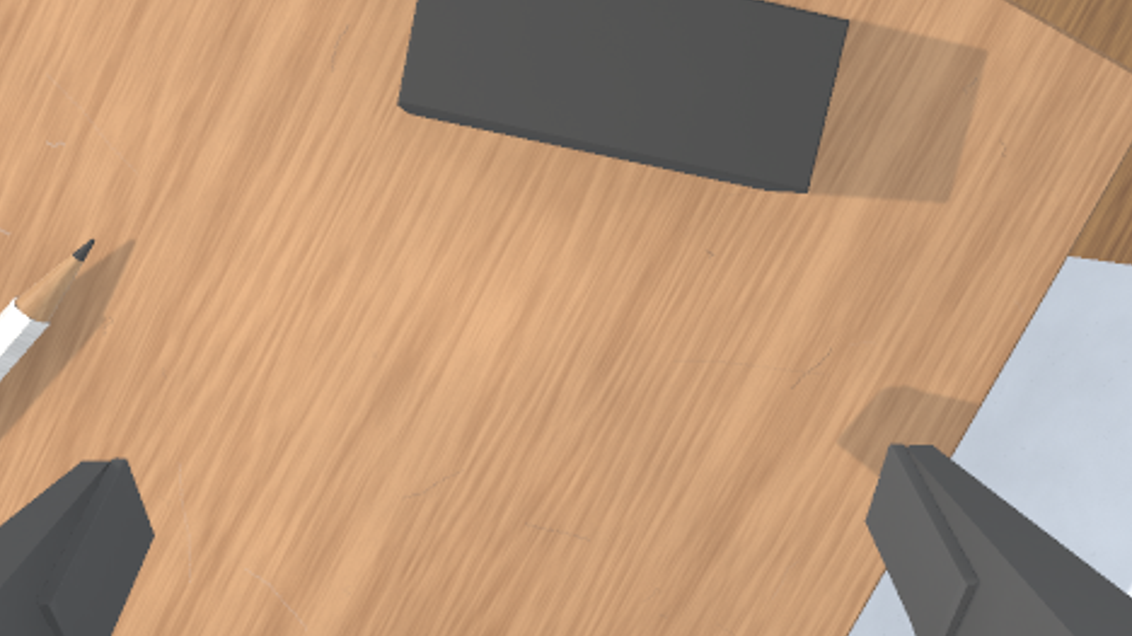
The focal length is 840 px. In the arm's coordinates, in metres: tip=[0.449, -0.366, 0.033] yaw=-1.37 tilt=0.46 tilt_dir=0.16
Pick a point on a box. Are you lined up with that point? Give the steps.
Box: pixel (620, 64)
Going straight down, the gripper lands at: (503, 351)
Gap right in the picture ≈ 0.025 m
Gap up in the picture ≈ 0.065 m
Picture right, in the arm's axes = (cos(yaw), sin(yaw)) = (cos(-1.37), sin(-1.37)) = (0.199, -0.980)
Picture up, in the arm's axes = (-sin(yaw), cos(yaw)) = (0.980, 0.199)
Move = gap right · picture right + gap up · picture up = 0.025 · (0.199, -0.980) + 0.065 · (0.980, 0.199) = (0.069, -0.012) m
New position = tip + move = (0.449, -0.366) + (0.069, -0.012) = (0.518, -0.378) m
Length of the move = √(0.069² + (-0.012)²) = 0.070 m
Lined up (within 0.02 m)? 0.070 ≥ 0.02, so no
